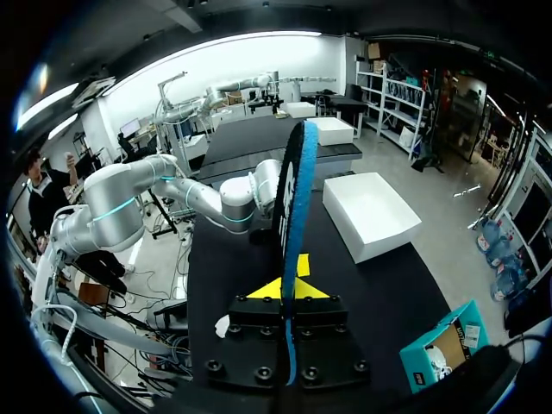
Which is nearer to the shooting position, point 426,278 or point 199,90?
point 426,278

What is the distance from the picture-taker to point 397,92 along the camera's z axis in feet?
8.292

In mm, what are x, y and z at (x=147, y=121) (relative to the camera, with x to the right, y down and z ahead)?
(-3553, -2297, 3086)

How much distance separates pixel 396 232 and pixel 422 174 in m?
2.785

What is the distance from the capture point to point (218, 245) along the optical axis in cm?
75.8

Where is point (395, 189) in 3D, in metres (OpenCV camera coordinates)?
(1.489, -0.322, 2.210)

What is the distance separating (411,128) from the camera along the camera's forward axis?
278.2 cm

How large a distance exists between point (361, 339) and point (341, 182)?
2.135ft

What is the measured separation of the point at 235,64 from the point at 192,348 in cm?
463.8

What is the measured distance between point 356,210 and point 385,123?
4.318m

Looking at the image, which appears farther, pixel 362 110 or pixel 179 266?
pixel 362 110

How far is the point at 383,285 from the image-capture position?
1.891 feet

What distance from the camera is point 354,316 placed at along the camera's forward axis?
0.509 metres

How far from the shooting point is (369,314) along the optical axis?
506mm

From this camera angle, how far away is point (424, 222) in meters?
1.744

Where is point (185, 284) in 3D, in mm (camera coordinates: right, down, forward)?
(-947, 660, 1376)

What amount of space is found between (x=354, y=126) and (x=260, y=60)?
268.0cm

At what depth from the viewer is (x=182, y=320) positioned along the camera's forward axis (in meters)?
0.851

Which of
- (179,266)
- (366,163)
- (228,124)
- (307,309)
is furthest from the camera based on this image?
(366,163)

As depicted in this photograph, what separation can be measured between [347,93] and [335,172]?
3.579m

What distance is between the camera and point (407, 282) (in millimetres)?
564

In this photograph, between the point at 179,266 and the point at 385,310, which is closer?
the point at 385,310

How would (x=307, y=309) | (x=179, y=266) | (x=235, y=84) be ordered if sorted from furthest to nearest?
(x=179, y=266) > (x=235, y=84) > (x=307, y=309)
